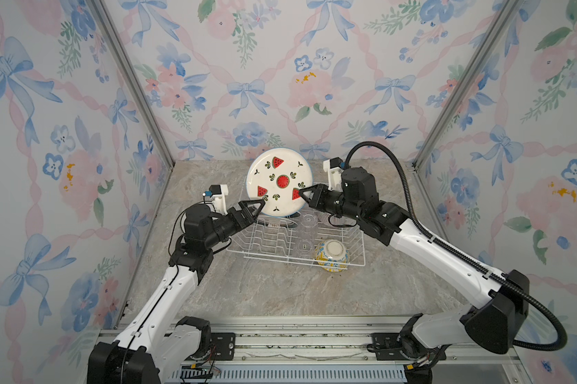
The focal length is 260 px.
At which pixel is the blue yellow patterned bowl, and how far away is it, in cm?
(330, 249), 87.1 cm
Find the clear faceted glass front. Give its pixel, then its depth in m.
(308, 235), 0.938 m
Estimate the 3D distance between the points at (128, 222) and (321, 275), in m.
0.713
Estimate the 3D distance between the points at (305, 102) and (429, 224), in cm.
69.2
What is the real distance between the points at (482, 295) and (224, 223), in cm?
54.3
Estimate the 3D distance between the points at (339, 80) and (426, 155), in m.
0.548
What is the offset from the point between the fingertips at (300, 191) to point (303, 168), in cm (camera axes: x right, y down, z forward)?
1.0, -6.7, 0.0
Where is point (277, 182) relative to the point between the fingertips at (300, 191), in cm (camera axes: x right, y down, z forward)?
-6.4, -2.6, 2.2
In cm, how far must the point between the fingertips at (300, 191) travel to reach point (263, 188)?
11.2
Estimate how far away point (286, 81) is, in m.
0.960
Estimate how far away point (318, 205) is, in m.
0.641
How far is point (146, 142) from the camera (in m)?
1.069
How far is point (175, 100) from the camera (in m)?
1.008
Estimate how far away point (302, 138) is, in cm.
115.8
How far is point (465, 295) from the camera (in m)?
0.453
